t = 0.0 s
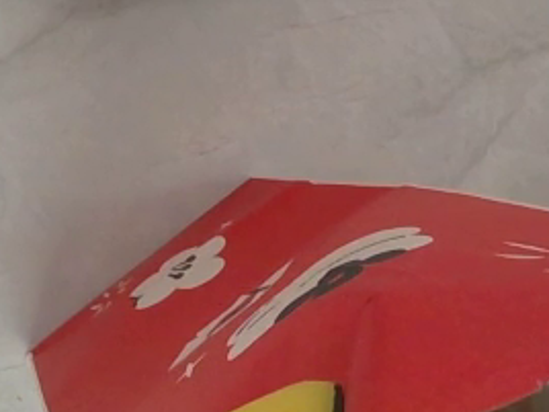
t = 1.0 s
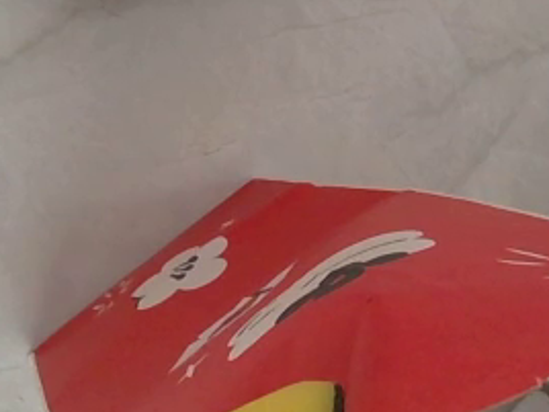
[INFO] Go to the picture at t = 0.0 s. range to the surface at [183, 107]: 32.9 centimetres
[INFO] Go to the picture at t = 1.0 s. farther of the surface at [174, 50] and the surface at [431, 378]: the surface at [174, 50]
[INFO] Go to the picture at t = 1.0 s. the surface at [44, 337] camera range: 31.2 centimetres
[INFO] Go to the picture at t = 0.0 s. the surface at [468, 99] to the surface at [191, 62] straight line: 13.5 centimetres
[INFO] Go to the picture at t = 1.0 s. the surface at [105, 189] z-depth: 31.9 centimetres
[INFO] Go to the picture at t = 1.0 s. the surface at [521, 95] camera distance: 38.6 centimetres
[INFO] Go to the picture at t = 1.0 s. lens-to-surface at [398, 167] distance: 36.3 centimetres
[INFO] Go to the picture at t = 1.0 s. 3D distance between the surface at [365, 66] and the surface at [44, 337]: 17.4 centimetres
